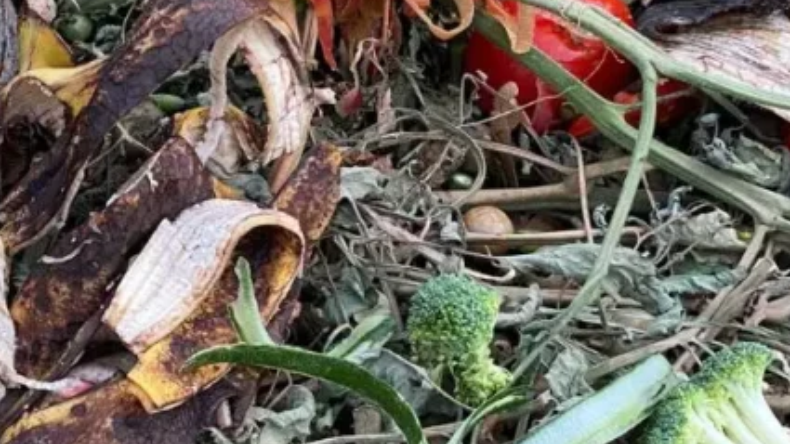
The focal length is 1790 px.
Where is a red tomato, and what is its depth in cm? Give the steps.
Position in the image: (556, 51)
Edges: (476, 99), (627, 10)
Size in the image = √((627 − 476)² + (99 − 10)²) = 175 px
Physical size ≈ 6.3 cm
Distance from the camera = focal length × physical size ÷ size in the image = 1790 × 6.3 ÷ 175 = 64.4 cm
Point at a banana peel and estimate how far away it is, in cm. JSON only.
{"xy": [158, 383], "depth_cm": 54.5}
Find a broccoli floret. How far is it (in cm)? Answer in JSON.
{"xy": [724, 437], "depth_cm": 53.4}
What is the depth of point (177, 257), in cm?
55.6
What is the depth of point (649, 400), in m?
0.538
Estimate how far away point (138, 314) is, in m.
0.548
